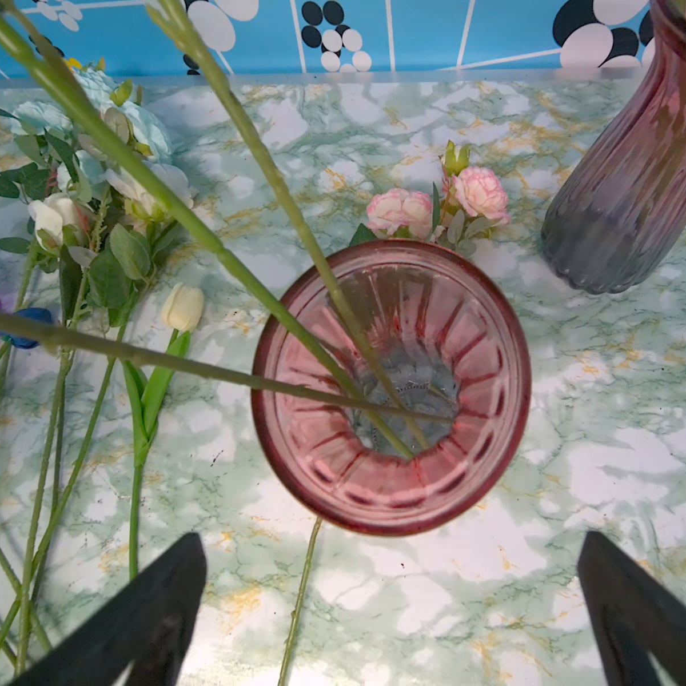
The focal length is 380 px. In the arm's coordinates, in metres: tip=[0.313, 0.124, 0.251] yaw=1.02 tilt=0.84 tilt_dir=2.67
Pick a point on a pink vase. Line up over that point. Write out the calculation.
Pink vase: at (345, 485)
Where the gripper would land: (391, 541)
Error right in the picture ~ -0.016 m
Error up in the picture ~ 0.016 m
Picture right, in the arm's axes = (cos(yaw), sin(yaw)) = (cos(1.02), sin(1.02)) = (0.523, 0.852)
Picture up, in the arm's axes = (-sin(yaw), cos(yaw)) = (-0.852, 0.523)
Move = error right * picture right + error up * picture up = -0.016 * (0.523, 0.852) + 0.016 * (-0.852, 0.523) = (-0.022, -0.005) m
Target = tip + move = (0.313, 0.124) + (-0.022, -0.005) = (0.291, 0.119) m
Distance to move = sqrt((-0.022)**2 + (-0.005)**2) = 0.023 m
Lined up before the move (within 0.02 m)? 0.023 >= 0.02, so no
